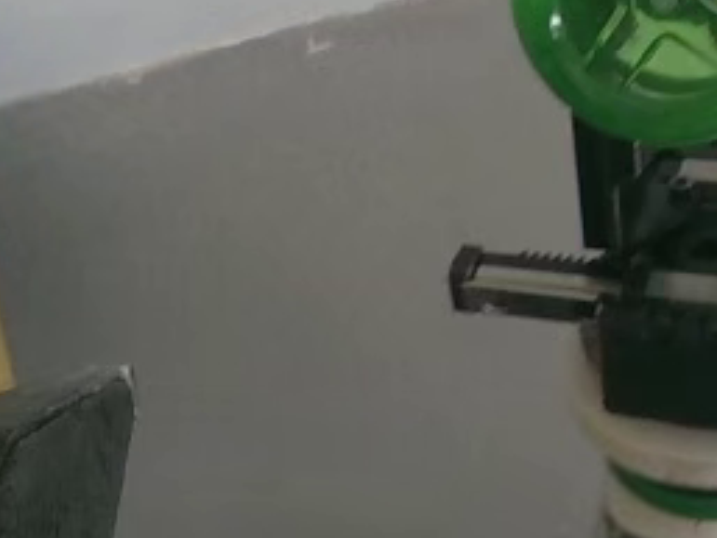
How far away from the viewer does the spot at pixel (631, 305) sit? That's 8.2 in.
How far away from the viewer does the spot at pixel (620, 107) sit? That's 6.3 in.
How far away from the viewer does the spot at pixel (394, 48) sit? That's 28.6 in.
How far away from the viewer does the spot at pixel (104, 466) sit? That's 3.7 in.
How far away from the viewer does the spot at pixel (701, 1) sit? That's 5.9 in.
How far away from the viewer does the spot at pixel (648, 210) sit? That's 8.4 in.
